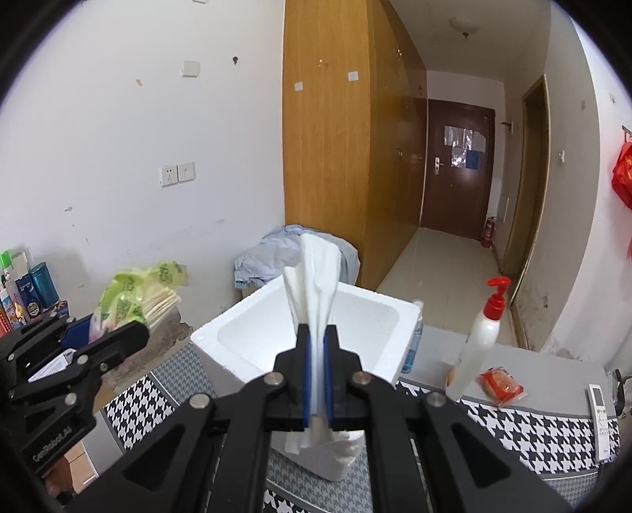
Compared with the folded white tissue sheet seen at (316, 276), the open white foam box seen at (379, 315) is farther from the lens by 129 mm.
The range from the camera to the red snack packet seen at (499, 384) is 273 mm.
The surface at (382, 313) appears at a camera distance of 264 mm.
The distance from the camera to the white pump bottle seen at (482, 335) is 242 mm.
Relative to the camera, the surface at (249, 103) sits at a depth of 1088 mm.
The camera sees the surface at (176, 212) at a depth of 954 mm.
The straight-line distance between the open white foam box seen at (379, 315) and the folded white tissue sheet seen at (316, 276) is 155 mm.
Straight-line distance, the red snack packet seen at (499, 384) to the surface at (486, 119): 3736 mm.
